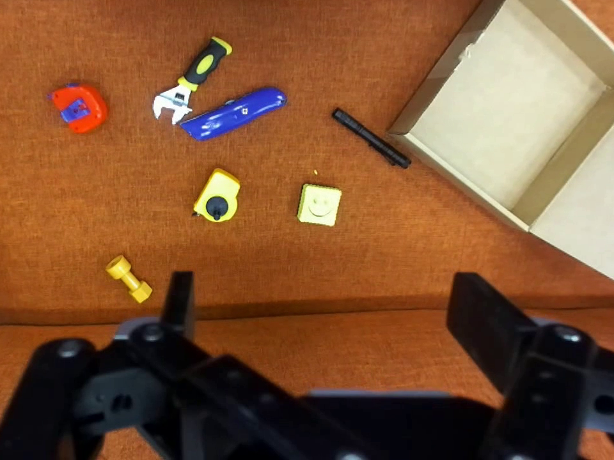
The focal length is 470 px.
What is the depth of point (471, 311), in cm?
14.6
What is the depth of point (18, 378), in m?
0.57
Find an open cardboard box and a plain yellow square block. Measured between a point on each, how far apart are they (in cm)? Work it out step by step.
Open cardboard box: pixel (501, 115), depth ~ 64.9 cm
Plain yellow square block: pixel (318, 204), depth ~ 64.1 cm
Difference in the image plane ~ 28.2 cm
Depth difference = 64.9 - 64.1 = 0.8 cm
Straight-line distance = sqrt(difference in the image plane**2 + depth difference**2) = sqrt(28.2**2 + 0.8**2) = 28.2 cm
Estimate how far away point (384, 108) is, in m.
0.64
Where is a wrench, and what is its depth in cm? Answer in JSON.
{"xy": [192, 80], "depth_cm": 57.8}
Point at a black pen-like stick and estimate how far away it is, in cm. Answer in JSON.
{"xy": [370, 138], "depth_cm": 62.9}
